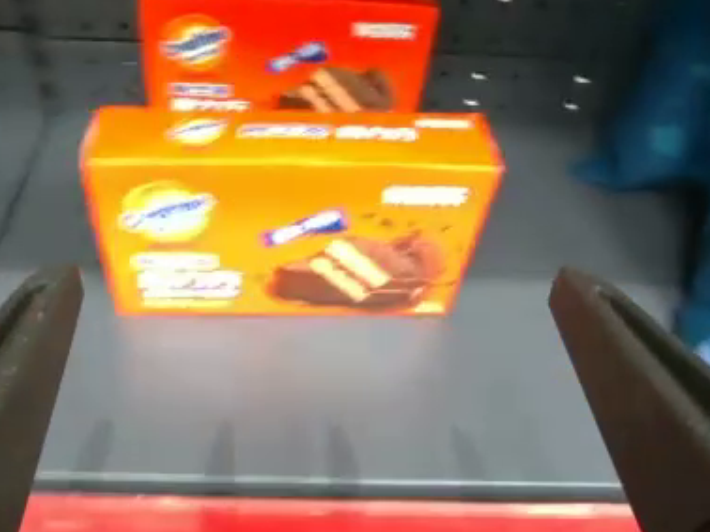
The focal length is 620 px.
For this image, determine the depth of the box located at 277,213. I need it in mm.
That's 272 mm.

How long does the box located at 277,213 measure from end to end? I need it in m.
It comes to about 0.18 m.

